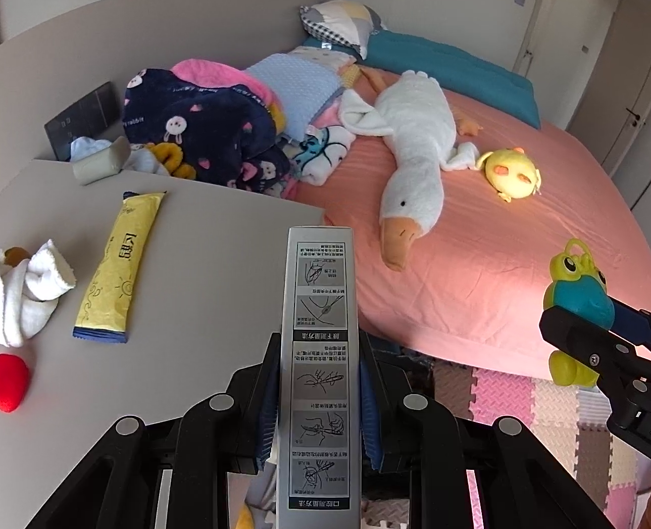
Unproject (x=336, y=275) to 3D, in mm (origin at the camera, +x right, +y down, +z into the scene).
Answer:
(4, 4, 115)

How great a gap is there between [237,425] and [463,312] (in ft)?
2.615

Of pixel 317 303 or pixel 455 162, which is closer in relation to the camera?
pixel 317 303

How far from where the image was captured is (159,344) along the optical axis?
19.1 cm

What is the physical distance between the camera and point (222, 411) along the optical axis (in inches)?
2.82

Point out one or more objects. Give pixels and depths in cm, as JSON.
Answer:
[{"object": "table", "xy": [218, 256], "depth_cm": 24.2}, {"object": "silver box", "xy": [319, 407], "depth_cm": 9.0}]

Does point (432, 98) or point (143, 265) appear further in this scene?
point (432, 98)

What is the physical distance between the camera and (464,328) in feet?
2.644

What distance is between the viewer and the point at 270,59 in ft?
2.747

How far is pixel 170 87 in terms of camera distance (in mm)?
442

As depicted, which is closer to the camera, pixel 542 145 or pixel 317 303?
pixel 317 303

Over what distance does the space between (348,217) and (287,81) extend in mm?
436

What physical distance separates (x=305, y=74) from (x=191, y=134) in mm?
555

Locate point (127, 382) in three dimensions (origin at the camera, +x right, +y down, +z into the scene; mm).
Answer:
(-134, 79, 169)

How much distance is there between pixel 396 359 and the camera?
76.6 centimetres

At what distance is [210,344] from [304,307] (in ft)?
0.393

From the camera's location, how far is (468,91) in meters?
1.393

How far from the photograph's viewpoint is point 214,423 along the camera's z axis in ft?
0.218
